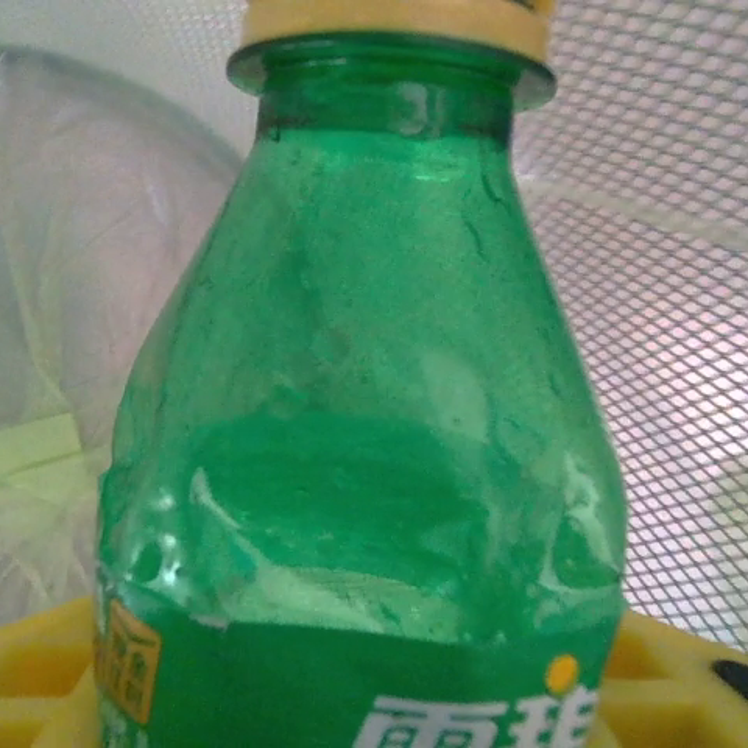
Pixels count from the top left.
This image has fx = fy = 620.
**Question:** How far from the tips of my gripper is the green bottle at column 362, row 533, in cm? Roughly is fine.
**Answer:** 4 cm.

